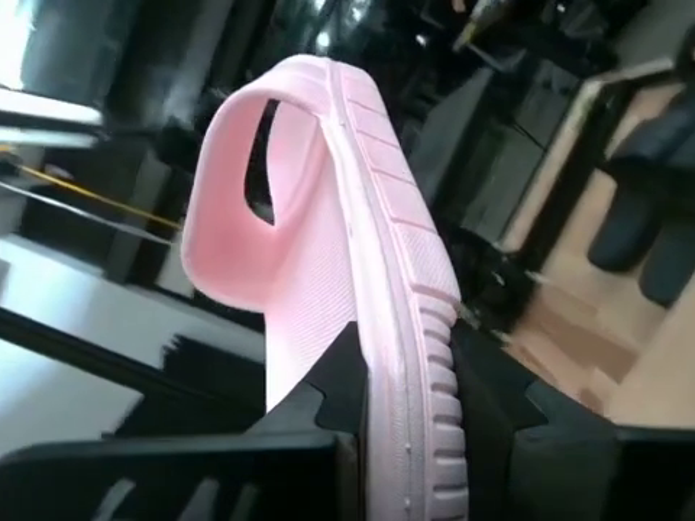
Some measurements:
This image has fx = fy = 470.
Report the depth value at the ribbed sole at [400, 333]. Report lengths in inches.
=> 3.4 inches
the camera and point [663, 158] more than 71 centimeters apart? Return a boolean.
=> false
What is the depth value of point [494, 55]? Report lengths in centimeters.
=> 340.5 centimeters
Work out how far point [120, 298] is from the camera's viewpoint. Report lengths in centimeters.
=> 363.7 centimeters
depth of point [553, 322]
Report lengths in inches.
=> 25.9 inches
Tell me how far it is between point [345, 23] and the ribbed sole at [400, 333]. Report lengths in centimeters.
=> 401.1 centimeters
